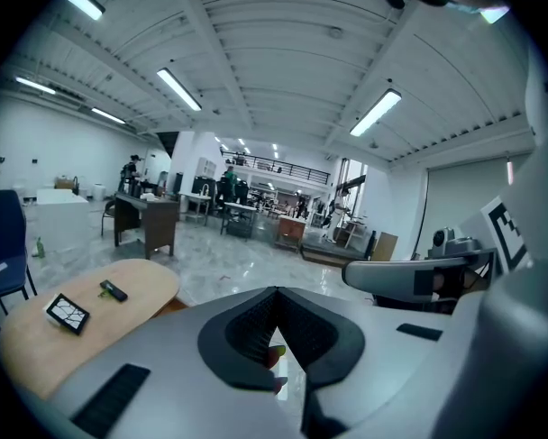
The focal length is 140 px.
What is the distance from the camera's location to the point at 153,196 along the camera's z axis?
1.175m

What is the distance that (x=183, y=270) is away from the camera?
1.398 meters

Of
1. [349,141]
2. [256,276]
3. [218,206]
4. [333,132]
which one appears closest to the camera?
[256,276]

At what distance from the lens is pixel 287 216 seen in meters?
2.967

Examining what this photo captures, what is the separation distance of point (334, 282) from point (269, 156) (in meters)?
3.770

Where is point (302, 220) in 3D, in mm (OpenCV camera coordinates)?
(610, 20, 2887)

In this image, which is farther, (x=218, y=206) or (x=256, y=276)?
(x=218, y=206)

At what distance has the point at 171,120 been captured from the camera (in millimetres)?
2941

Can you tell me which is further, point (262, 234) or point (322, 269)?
point (262, 234)

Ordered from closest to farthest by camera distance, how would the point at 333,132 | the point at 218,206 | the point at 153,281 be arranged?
the point at 153,281, the point at 333,132, the point at 218,206

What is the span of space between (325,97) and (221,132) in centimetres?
271.1

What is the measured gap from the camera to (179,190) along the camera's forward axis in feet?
11.192

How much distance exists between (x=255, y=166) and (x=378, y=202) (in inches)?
147.18

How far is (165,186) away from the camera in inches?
138.49

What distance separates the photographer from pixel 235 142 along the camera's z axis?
394.9 centimetres

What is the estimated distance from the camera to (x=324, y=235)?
12.678ft

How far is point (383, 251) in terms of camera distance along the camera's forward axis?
2.651m

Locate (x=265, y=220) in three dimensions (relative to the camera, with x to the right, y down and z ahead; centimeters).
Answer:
(-23.9, 2.6, 377.3)

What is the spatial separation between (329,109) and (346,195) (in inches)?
98.50

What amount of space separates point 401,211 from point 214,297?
3.764 m

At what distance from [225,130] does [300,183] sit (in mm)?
2558

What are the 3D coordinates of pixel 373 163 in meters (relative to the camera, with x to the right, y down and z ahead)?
(2.563, -1.445, 2.898)

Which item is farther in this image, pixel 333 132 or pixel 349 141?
pixel 349 141
